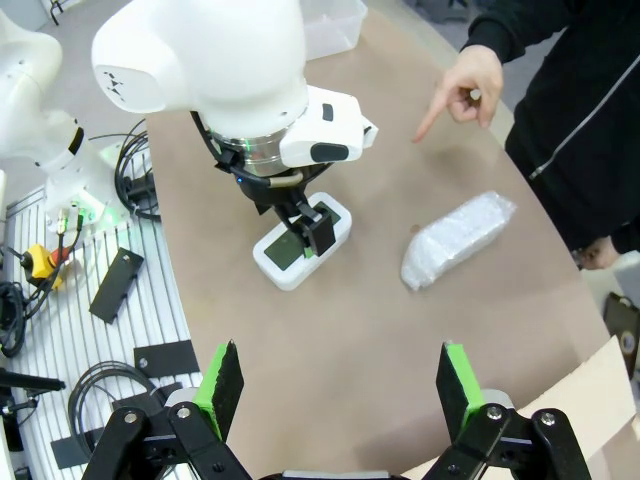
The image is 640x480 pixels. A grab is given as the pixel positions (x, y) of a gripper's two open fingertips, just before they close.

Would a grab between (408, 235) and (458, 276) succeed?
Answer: No

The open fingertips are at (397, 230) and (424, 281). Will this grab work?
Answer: No

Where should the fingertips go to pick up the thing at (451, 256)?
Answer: [[448, 210], [475, 258]]

